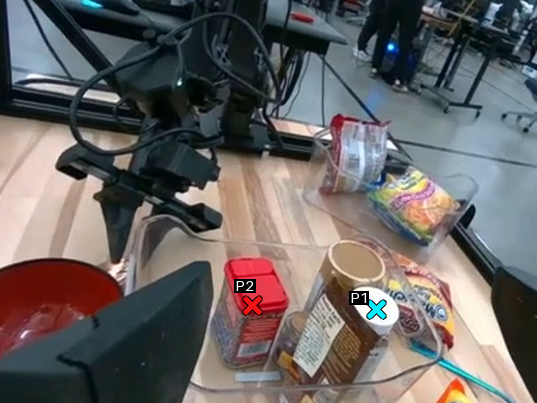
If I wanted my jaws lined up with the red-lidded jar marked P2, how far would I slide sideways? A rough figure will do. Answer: 7 cm left
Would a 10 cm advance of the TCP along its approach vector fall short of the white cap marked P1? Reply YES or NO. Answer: YES
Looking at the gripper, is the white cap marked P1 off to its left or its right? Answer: Right
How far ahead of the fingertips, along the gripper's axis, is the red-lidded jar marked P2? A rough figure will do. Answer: 22 cm
